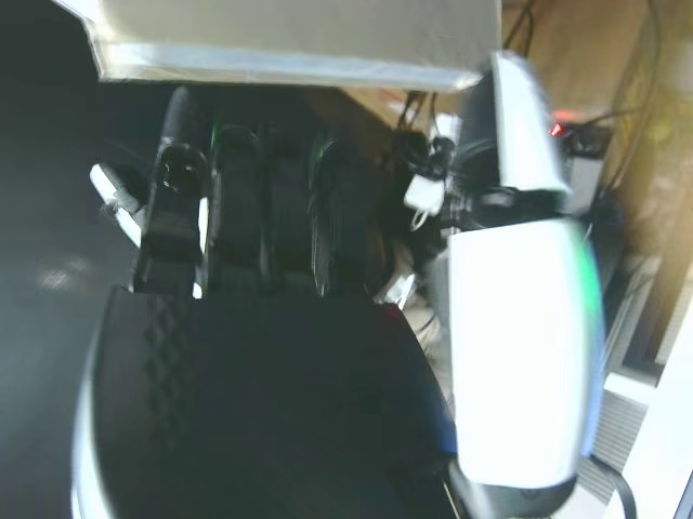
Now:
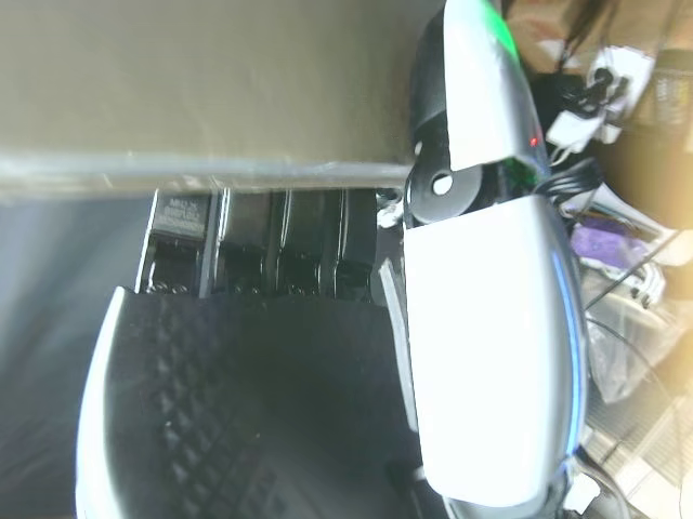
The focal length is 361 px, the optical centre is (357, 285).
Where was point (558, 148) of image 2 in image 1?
[417, 212]
